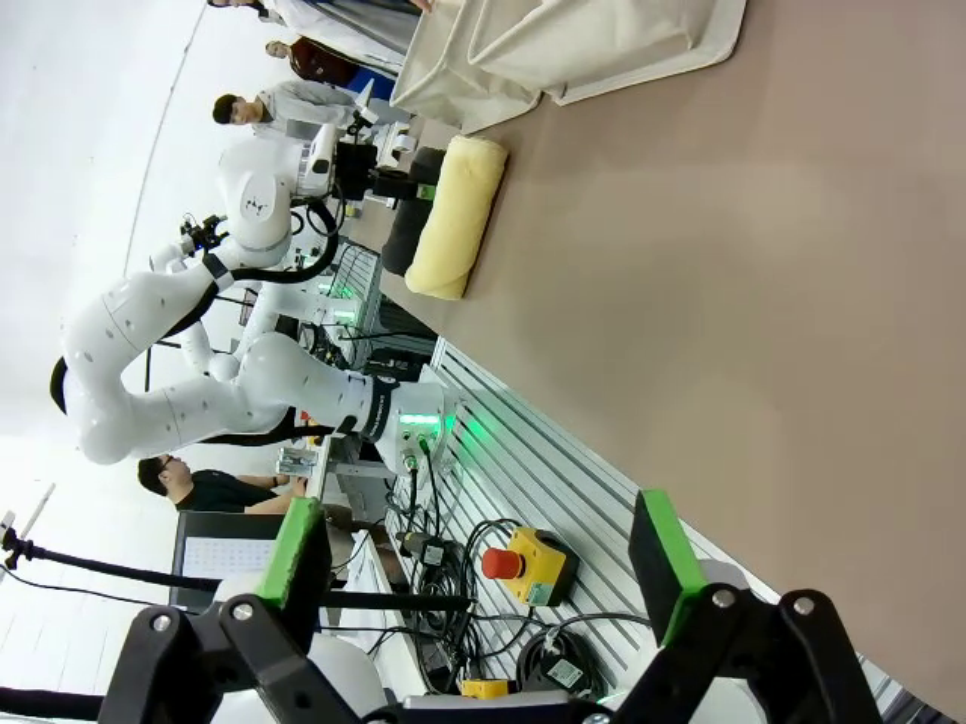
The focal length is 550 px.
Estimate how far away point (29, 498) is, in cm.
339.0
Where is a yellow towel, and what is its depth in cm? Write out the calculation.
Pixel: (474, 162)
Edge pixels: (431, 294), (482, 139)
Span in pixels = √((482 − 431)² + (294 − 139)²) = 163 px
Physical span ≈ 20.6 cm
Distance = focal length × physical span / span in pixels = 550 × 20.6 / 163 = 69.5 cm
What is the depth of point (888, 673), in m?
0.180
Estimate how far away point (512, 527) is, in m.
0.770
